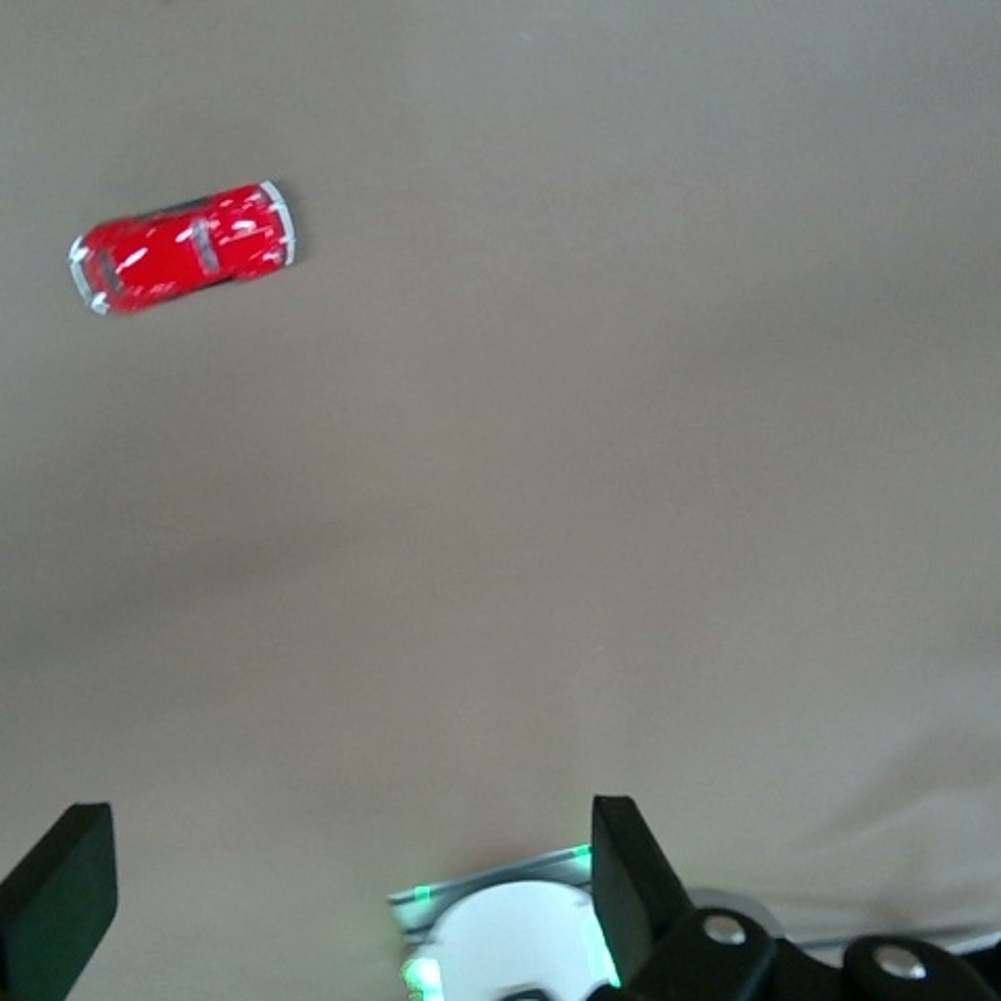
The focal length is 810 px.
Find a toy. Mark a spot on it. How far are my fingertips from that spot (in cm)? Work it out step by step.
Where the fingertips would meet: pixel (358, 815), depth ≈ 16.4 cm
Toy: pixel (184, 245), depth ≈ 41.5 cm
Forward = object depth − fingertip depth = 41.5 − 16.4 = 25.1 cm
Right of the fingertips ≈ -10.5 cm
Down from the fingertips ≈ -19.9 cm
Straight-line distance = √(forward² + right² + down²) = √(25.1² + (-10.5)² + (-19.9)²) = 33.7 cm
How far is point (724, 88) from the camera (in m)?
0.42
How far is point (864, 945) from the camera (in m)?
0.10
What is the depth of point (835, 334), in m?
0.48
